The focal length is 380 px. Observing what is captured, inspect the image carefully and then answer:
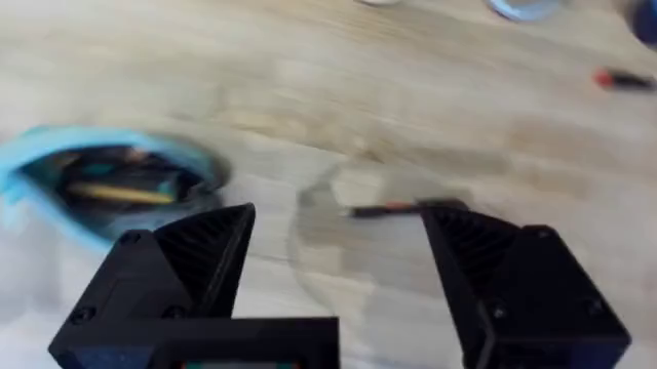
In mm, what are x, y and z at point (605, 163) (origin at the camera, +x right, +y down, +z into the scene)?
(306, -18, 422)

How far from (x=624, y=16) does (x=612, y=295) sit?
0.315m

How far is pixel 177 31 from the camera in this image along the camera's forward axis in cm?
42.7

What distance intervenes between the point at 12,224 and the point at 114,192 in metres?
0.148

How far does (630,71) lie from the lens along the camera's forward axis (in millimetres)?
422

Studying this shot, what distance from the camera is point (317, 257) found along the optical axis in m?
0.424

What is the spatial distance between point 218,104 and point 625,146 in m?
0.462

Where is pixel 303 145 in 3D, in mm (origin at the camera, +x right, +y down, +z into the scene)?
(-34, -39, 424)

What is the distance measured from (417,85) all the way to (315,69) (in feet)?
0.381

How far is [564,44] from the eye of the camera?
0.423 m

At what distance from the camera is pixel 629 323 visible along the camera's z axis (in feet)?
1.386

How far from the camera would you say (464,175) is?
1.387 ft

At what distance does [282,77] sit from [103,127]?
0.696 ft

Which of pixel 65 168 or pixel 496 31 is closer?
pixel 65 168

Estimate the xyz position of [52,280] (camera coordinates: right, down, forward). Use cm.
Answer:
(-31.8, 11.5, 42.5)

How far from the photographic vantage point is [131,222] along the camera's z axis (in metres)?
0.407

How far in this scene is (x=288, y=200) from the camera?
1.391 feet

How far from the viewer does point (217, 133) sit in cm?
42.5

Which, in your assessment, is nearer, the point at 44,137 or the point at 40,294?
the point at 44,137

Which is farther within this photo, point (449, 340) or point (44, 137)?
point (449, 340)
